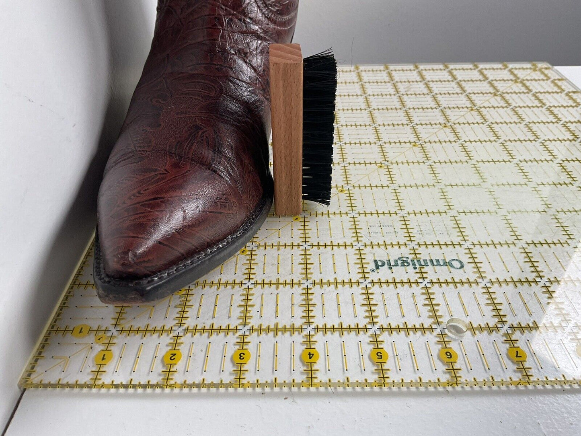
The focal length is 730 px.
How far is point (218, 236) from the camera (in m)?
0.34
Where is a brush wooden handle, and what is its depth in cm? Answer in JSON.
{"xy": [287, 126], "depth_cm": 36.5}
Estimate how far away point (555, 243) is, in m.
0.38
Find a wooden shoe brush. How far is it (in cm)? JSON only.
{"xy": [302, 126], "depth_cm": 37.1}
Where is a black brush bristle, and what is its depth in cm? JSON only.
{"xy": [318, 125], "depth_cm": 37.9}
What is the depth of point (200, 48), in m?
0.38
